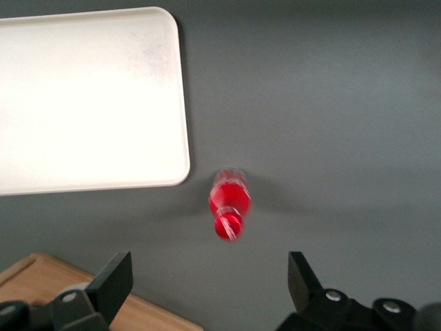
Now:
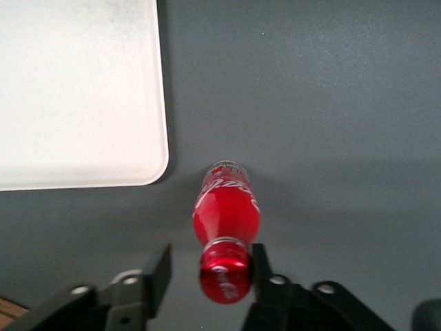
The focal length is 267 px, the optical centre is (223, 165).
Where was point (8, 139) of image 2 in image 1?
[79, 155]
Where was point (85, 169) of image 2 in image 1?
[131, 175]
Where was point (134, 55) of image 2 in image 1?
[164, 95]
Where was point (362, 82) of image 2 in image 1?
[326, 109]
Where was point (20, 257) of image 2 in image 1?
[84, 238]
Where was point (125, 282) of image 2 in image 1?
on the gripper
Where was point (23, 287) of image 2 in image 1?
[86, 260]
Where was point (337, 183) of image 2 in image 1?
[311, 181]
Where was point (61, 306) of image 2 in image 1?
on the gripper
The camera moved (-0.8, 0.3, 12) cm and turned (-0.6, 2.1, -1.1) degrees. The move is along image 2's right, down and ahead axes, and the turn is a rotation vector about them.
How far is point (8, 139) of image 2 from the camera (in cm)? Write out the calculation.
Same point in image 1: (79, 155)
Lens distortion: small
With the camera's turn undone = (79, 155) rotated by (0.6, -2.1, 1.1) degrees = (66, 149)
Shift in x = 66 − 8 = 58 px
Pixels from centre = 66 − 223 = -157 px
Depth = (focal length × move right − pixels from centre × move ahead) ÷ shift = (267 × (-0.8) − (-157) × 12) ÷ 58 = (-213.6 − (-1884)) ÷ 58 = 1670.4 ÷ 58 = 28.8 cm
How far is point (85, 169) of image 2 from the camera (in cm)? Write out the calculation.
Same point in image 1: (131, 175)
Lens distortion: small
With the camera's turn undone = (131, 175) rotated by (0.6, -2.1, 1.1) degrees = (120, 170)
Shift in x = 120 − 85 = 35 px
Pixels from centre = 120 − 223 = -103 px
Depth = (focal length × move right − pixels from centre × move ahead) ÷ shift = (267 × (-0.8) − (-103) × 12) ÷ 35 = (-213.6 − (-1236)) ÷ 35 = 1022.4 ÷ 35 = 29.2 cm
